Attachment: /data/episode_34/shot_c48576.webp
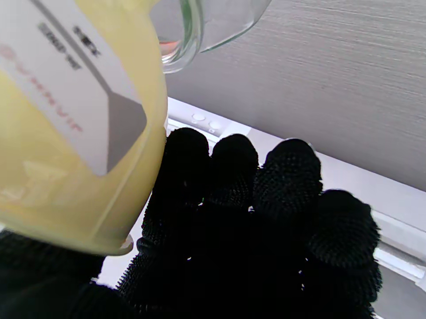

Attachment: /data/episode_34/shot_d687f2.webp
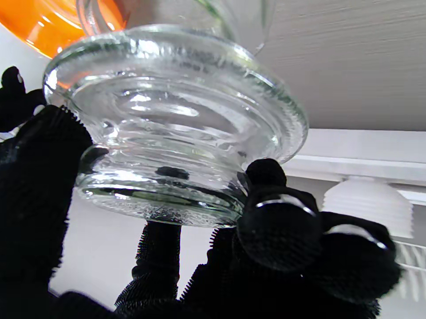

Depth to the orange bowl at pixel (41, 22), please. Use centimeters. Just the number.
31.8
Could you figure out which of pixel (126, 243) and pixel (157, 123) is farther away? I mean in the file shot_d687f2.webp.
pixel (126, 243)
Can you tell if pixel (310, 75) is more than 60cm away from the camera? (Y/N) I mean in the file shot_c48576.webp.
N
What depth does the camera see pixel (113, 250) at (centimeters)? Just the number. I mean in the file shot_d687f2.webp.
44.5
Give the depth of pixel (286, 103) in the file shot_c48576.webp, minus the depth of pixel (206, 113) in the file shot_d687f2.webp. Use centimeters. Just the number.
24.4
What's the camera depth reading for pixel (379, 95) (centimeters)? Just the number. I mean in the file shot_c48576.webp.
24.7
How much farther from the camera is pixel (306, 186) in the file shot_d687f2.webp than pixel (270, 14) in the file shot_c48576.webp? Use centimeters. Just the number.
17.0
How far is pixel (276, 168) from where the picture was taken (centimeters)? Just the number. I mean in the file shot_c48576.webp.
8.9
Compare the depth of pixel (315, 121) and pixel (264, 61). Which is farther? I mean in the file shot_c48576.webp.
pixel (315, 121)
